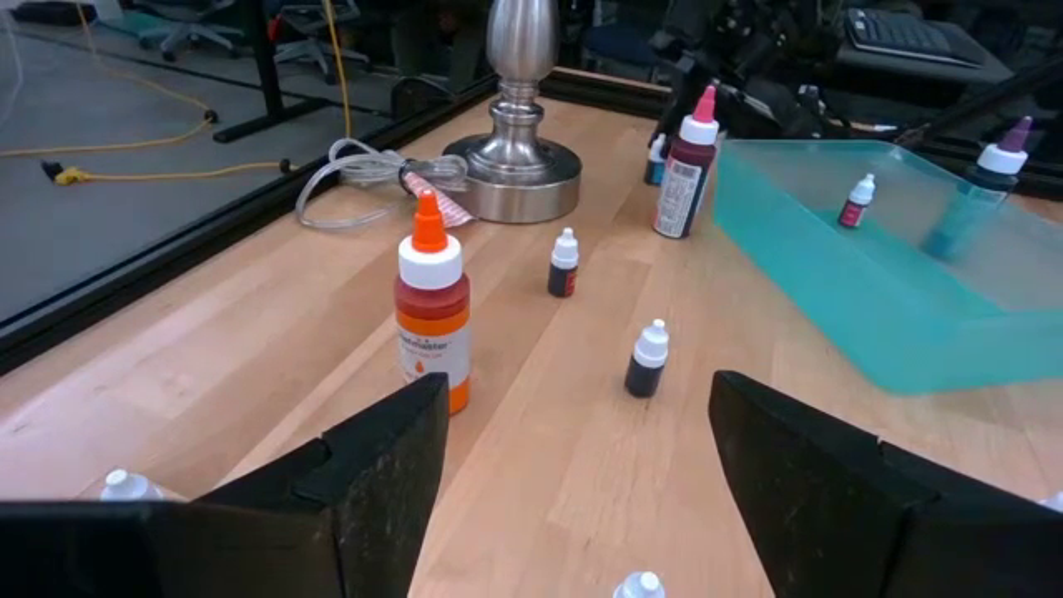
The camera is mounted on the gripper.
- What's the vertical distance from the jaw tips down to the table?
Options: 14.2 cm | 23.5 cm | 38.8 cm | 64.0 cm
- 14.2 cm
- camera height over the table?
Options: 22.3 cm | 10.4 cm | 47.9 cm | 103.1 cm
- 22.3 cm
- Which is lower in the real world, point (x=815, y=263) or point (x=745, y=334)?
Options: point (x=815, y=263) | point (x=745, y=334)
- point (x=745, y=334)
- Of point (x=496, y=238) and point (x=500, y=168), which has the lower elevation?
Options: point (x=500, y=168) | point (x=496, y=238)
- point (x=496, y=238)
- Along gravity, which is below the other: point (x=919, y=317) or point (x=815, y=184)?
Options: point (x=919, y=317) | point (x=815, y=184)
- point (x=815, y=184)
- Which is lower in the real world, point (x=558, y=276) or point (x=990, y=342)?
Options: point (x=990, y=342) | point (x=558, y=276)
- point (x=558, y=276)
